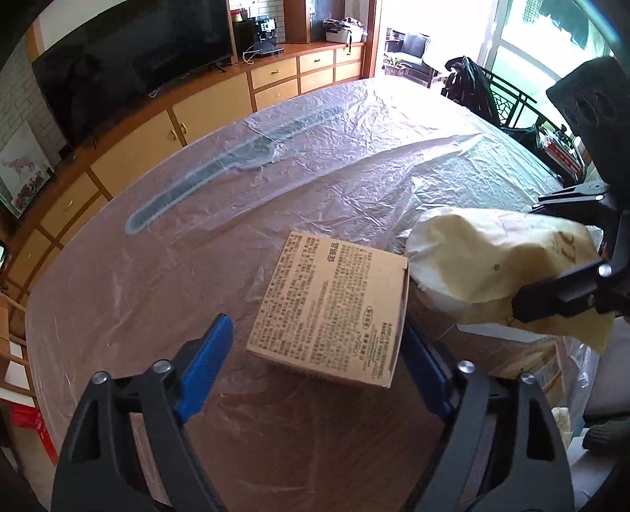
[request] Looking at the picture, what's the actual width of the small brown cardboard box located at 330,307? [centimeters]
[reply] The true width of the small brown cardboard box located at 330,307 is 5.4 cm.
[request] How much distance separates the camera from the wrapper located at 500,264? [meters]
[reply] The wrapper located at 500,264 has a depth from the camera of 0.076 m.
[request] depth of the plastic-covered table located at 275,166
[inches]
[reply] The z-distance from the camera to the plastic-covered table located at 275,166 is 7.7 in.
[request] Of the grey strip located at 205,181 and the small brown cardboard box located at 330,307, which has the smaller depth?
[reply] Depth-wise, of the grey strip located at 205,181 and the small brown cardboard box located at 330,307, the nearer is the small brown cardboard box.
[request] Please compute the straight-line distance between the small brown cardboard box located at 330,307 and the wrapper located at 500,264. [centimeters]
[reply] The wrapper located at 500,264 lies at a distance from the small brown cardboard box located at 330,307 of about 7.2 cm.
